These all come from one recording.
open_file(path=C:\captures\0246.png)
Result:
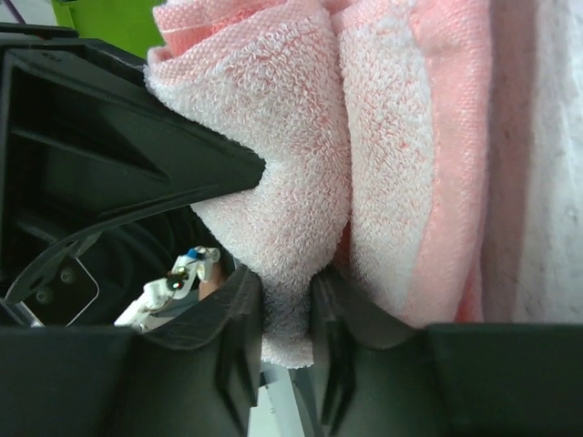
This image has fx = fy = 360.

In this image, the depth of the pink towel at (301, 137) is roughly 0.10 metres.
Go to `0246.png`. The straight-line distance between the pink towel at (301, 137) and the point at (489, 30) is 0.05 metres.
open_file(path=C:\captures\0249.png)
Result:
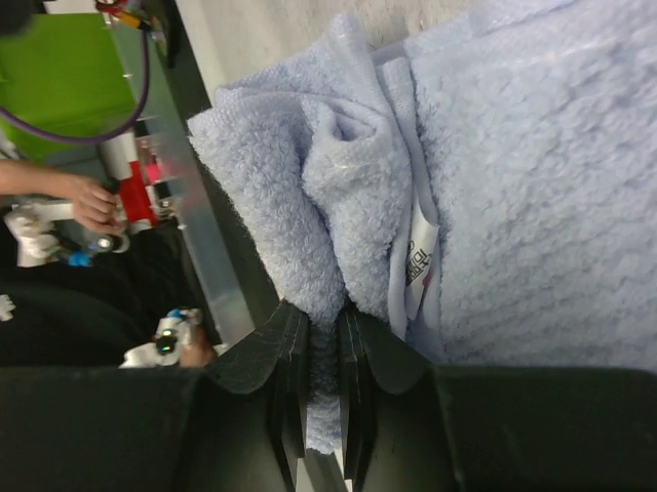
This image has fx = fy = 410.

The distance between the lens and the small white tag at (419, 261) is 0.10 metres.
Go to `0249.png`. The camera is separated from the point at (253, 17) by 0.17 metres.
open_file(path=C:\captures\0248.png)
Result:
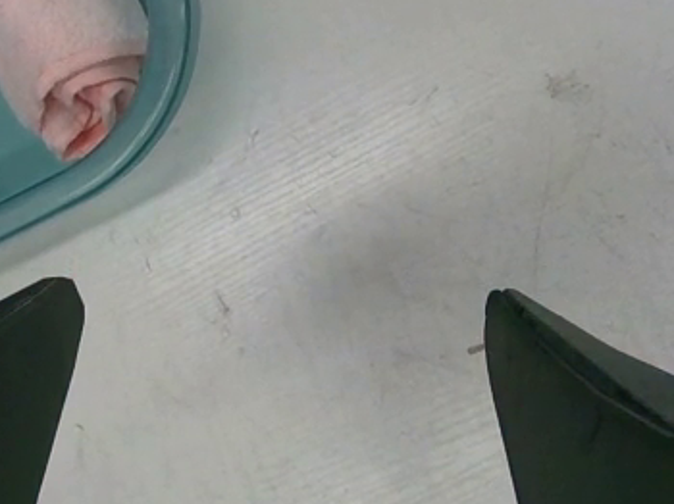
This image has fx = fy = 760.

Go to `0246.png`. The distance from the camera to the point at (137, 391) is 0.05 metres.
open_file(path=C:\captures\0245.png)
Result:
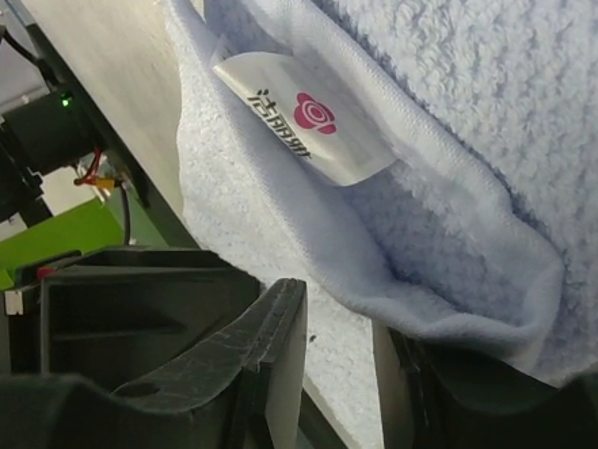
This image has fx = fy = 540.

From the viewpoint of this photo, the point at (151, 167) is 0.39 metres away.
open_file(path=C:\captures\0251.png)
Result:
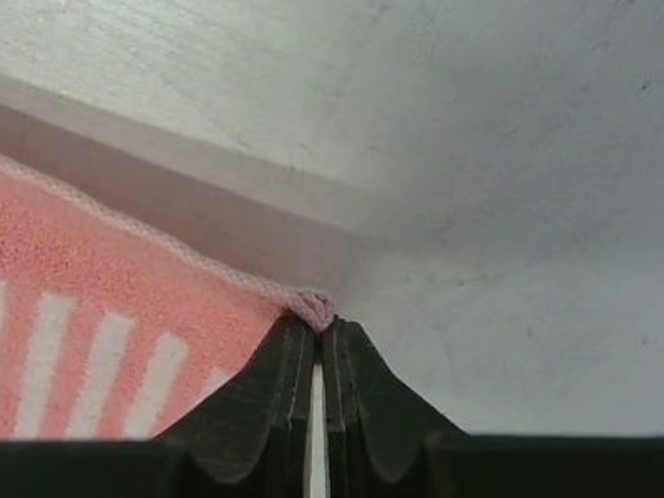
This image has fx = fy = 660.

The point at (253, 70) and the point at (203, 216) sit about 0.04 metres from each other.
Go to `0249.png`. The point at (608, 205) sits 0.06 metres from the camera.
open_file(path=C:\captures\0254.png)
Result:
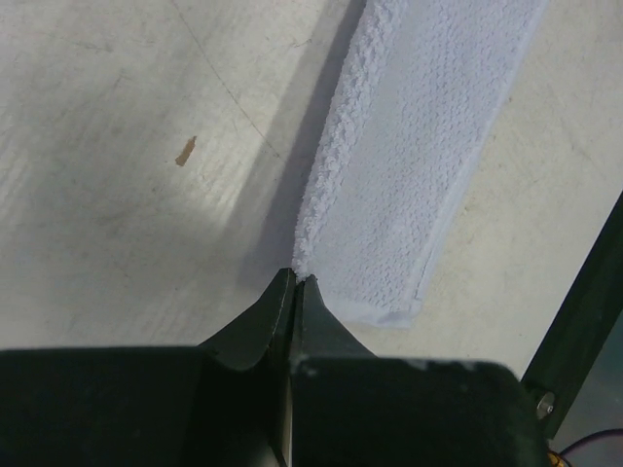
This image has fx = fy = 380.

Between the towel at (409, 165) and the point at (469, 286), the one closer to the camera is the towel at (409, 165).
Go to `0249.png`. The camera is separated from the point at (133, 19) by 0.36 metres.
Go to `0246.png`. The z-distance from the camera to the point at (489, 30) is 0.06 metres.
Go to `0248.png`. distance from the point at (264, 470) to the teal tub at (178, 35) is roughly 0.21 metres
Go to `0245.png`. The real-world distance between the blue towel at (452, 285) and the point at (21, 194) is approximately 0.45 metres.
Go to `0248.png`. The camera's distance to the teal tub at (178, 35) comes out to 0.28 metres.
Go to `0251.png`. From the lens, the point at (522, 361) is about 0.20 metres away.
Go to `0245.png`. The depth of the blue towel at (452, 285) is 0.11 metres.
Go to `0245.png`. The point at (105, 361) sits 0.22 metres from the camera.
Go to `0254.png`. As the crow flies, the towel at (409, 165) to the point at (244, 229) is 0.09 metres.
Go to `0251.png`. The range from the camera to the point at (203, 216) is 0.17 metres.
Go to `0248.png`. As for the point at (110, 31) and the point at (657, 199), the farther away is the point at (657, 199).
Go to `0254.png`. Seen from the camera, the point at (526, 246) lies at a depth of 0.28 metres.
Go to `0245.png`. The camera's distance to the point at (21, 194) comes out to 0.47 metres.
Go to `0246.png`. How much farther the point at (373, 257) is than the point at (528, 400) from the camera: 0.08 metres.
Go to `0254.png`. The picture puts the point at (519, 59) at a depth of 0.22 metres.
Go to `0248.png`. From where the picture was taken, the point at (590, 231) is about 0.36 metres away.
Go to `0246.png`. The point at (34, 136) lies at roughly 0.11 metres from the camera.
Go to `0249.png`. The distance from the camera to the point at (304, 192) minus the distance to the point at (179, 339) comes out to -0.78 metres.
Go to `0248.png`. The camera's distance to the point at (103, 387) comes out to 0.38 metres.
